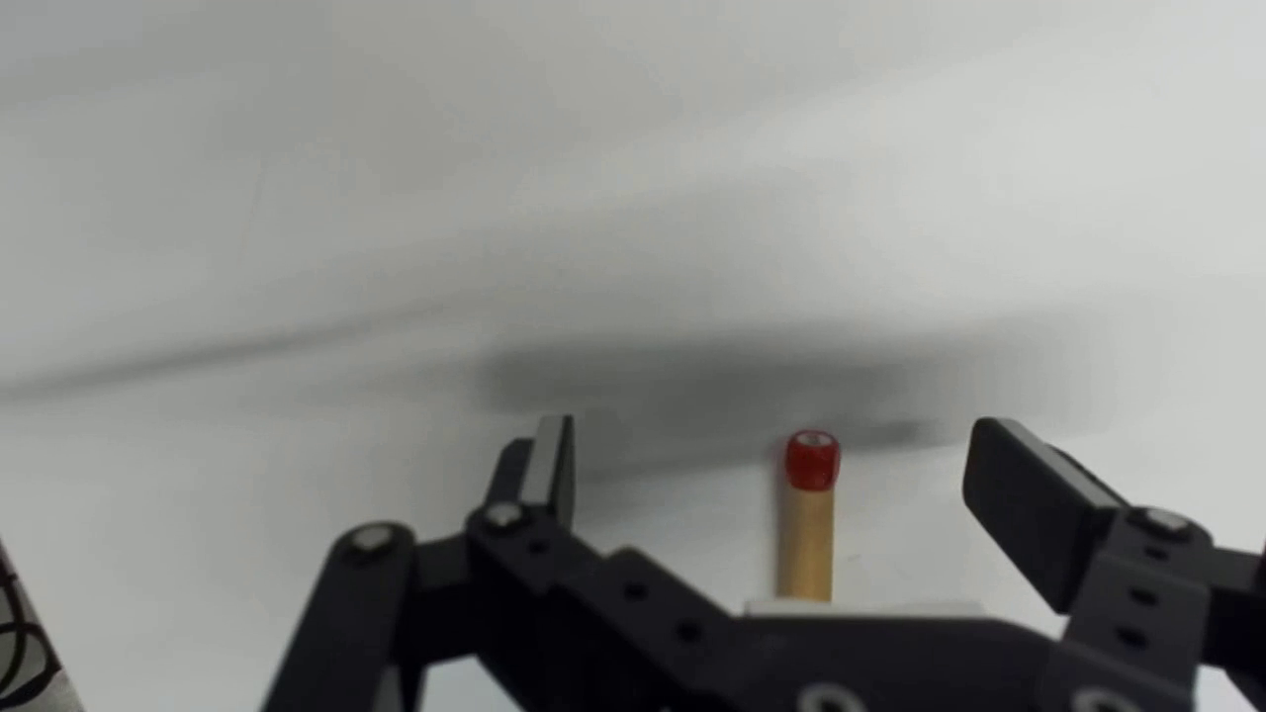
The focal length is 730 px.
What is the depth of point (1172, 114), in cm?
16.0
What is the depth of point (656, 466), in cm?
19.0
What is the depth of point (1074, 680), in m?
0.075
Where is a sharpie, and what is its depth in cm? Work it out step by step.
Position in the image: (808, 533)
Edge pixels: (781, 513), (832, 516)
Span in the image = sqrt((832 - 781)**2 + (516 - 513)**2) = 51 px
Real span ~ 1.3 cm
Distance = focal length * real span / span in the image = 730 * 1.3 / 51 = 18.6 cm
